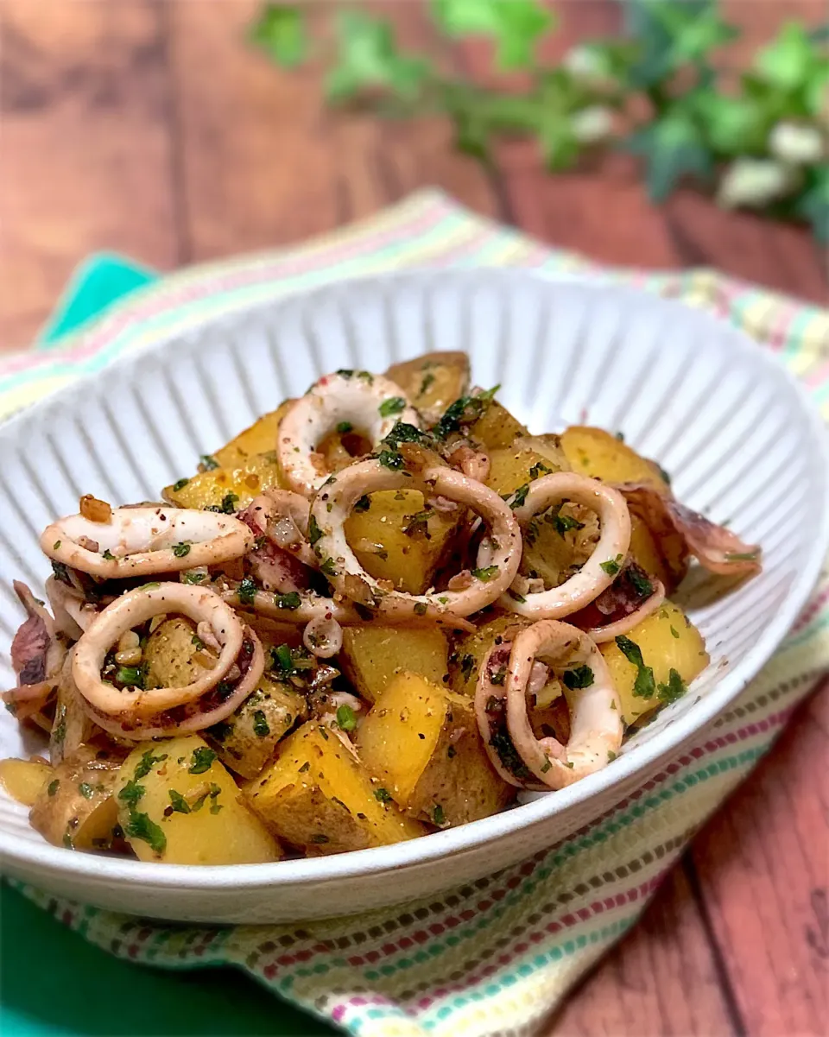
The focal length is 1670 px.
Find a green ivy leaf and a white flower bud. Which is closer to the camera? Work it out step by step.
Green ivy leaf: pixel (371, 60), depth ≈ 68.8 cm
White flower bud: pixel (755, 182), depth ≈ 60.9 cm
Depths: 60.9 < 68.8
Closer: white flower bud
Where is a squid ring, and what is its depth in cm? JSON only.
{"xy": [428, 484], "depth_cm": 36.1}
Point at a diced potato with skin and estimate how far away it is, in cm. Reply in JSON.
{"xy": [325, 798], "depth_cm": 33.9}
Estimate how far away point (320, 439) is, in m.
0.39
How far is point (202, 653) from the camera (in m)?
0.35
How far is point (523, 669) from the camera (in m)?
0.35
